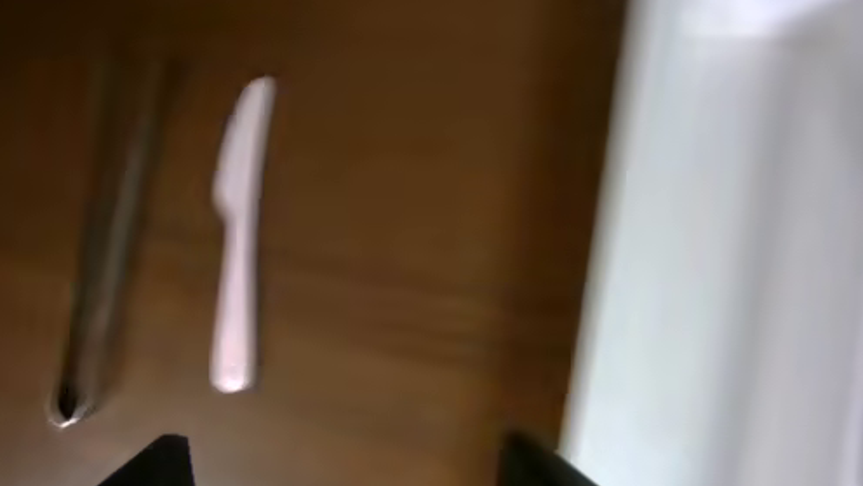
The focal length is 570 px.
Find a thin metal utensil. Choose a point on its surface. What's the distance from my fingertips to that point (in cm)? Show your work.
Where the fingertips would meet: pixel (344, 462), depth ≈ 9.5 cm
Thin metal utensil: pixel (133, 75), depth ≈ 35.0 cm
Forward = object depth − fingertip depth = 35.0 − 9.5 = 25.5 cm
Right of the fingertips ≈ -13.4 cm
Down from the fingertips ≈ -15.0 cm
Distance = √(forward² + right² + down²) = √(25.5² + (-13.4)² + (-15.0)²) = 32.5 cm
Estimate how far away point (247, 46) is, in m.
0.329
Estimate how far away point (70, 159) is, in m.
0.358
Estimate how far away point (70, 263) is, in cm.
35.1
